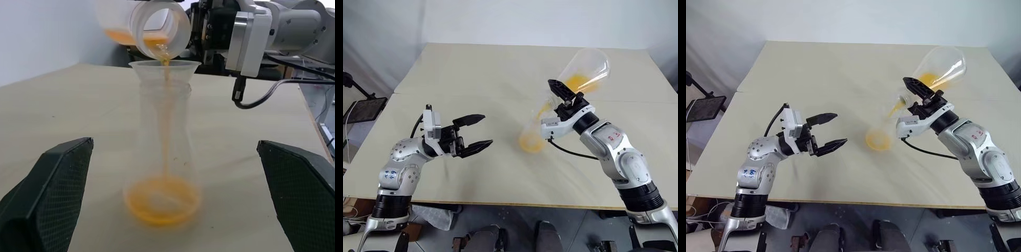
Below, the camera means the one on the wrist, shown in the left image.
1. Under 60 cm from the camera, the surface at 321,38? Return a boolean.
True
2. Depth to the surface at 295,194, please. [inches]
The depth is 3.0 in.
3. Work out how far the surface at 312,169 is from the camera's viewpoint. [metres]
Maybe 0.071 m.
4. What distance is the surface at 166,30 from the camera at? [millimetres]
About 237 mm.
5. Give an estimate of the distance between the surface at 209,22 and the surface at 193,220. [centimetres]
Close to 19.1 cm.
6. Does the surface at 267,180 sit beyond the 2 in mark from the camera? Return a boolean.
True
